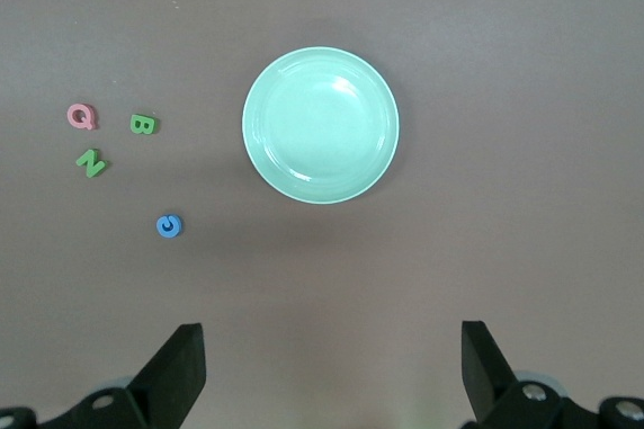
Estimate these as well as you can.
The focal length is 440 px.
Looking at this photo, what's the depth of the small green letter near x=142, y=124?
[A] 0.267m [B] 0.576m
B
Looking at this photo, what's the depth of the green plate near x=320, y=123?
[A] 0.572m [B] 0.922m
A
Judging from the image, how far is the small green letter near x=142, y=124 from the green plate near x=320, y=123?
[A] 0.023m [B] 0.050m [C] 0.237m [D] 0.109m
C
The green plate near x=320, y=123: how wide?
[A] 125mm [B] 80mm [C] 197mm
C
